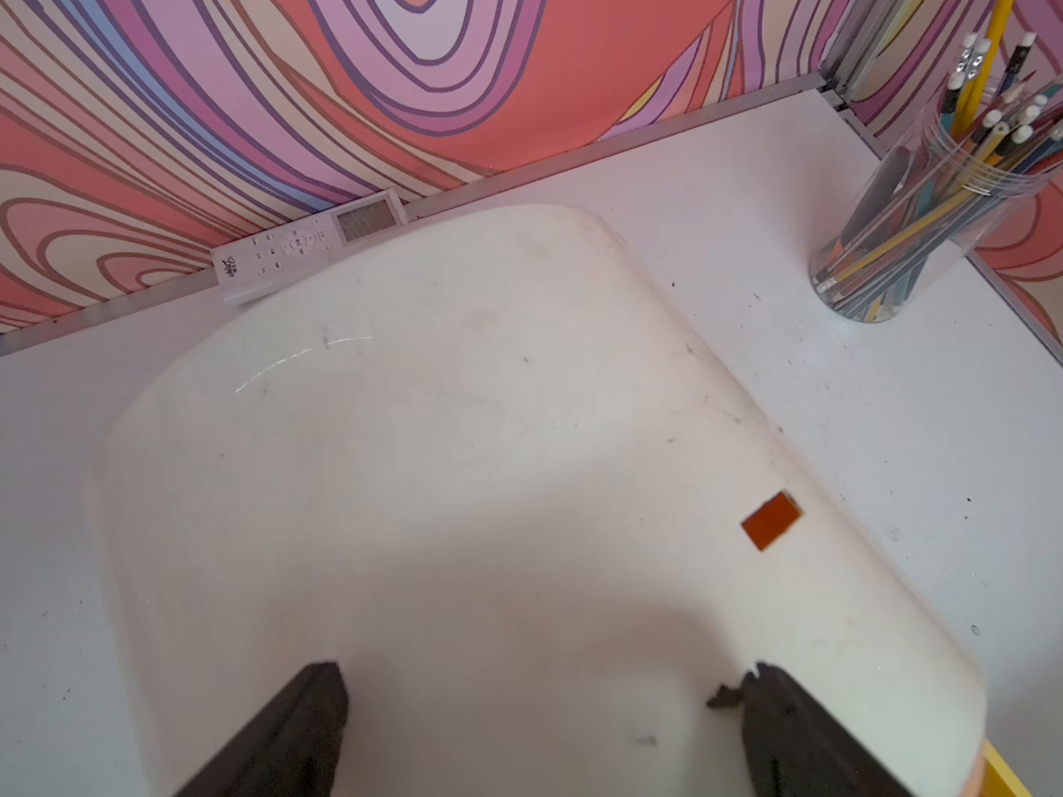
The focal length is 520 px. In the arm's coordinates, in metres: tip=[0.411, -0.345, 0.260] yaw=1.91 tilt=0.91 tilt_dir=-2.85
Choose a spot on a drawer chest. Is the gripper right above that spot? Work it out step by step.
Drawer chest: pixel (475, 469)
Where the gripper would land: (537, 693)
Gap right in the image ≈ -0.014 m
Gap up in the image ≈ 0.043 m
Image right, in the arm's axes = (cos(yaw), sin(yaw)) = (cos(1.91), sin(1.91)) = (-0.333, 0.943)
Image up, in the arm's axes = (-sin(yaw), cos(yaw)) = (-0.943, -0.333)
Move = gap right · image right + gap up · image up = -0.014 · (-0.333, 0.943) + 0.043 · (-0.943, -0.333) = (-0.036, -0.028) m
Target = tip + move = (0.411, -0.345) + (-0.036, -0.028) = (0.375, -0.373) m
Distance to move = √((-0.036)² + (-0.028)²) = 0.046 m
Lined up (within 0.02 m)? 0.046 ≥ 0.02, so no
